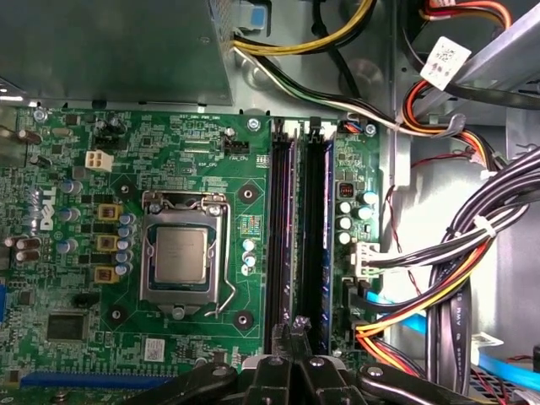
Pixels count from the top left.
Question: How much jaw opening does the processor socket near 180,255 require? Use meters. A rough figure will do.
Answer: roughly 0.03m

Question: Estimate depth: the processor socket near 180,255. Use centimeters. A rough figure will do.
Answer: roughly 19cm

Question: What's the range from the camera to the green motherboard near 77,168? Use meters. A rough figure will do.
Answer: roughly 0.20m

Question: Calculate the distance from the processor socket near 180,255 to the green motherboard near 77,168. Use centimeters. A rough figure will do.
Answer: roughly 8cm

